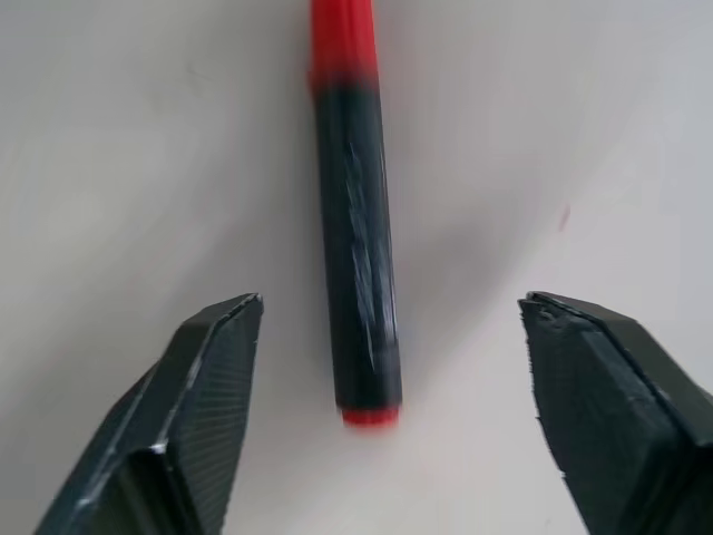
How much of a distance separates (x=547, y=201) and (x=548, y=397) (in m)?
0.067

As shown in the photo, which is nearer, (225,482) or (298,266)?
(225,482)

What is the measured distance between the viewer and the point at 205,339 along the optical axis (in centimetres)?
7.2

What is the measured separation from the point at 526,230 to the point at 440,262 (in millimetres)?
28

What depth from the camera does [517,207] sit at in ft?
0.420

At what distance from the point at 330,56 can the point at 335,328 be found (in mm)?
70

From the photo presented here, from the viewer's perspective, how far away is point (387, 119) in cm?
12.3

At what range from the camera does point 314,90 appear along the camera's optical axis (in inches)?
4.57

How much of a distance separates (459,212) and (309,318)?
5.2 cm

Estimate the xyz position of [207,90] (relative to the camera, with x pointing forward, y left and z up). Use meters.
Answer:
(0.119, 0.039, 0.048)

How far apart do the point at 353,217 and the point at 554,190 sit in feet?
0.210

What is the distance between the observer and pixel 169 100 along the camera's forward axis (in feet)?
0.388

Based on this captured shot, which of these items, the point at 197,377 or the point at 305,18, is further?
the point at 305,18

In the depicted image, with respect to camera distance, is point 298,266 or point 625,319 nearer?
point 625,319

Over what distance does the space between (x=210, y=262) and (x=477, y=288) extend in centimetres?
7.5

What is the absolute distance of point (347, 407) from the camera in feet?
0.367

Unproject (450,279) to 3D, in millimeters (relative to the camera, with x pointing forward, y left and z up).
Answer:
(124, -28, -3)

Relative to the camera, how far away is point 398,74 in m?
0.123

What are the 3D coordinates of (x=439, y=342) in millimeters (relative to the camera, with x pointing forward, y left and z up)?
(123, -25, -21)

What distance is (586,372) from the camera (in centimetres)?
7.2

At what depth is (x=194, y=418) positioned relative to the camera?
6.3 centimetres
